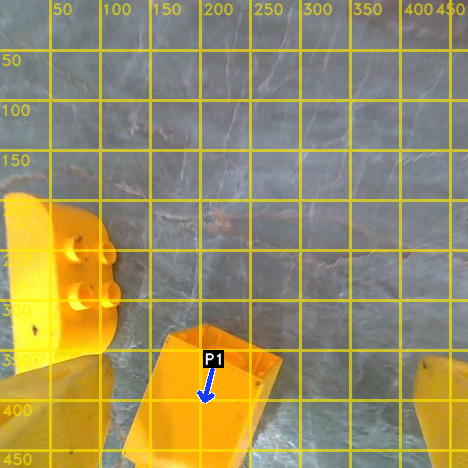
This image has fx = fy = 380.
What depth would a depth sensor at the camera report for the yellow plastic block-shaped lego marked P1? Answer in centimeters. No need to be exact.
11 cm
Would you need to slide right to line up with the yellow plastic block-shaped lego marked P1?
No
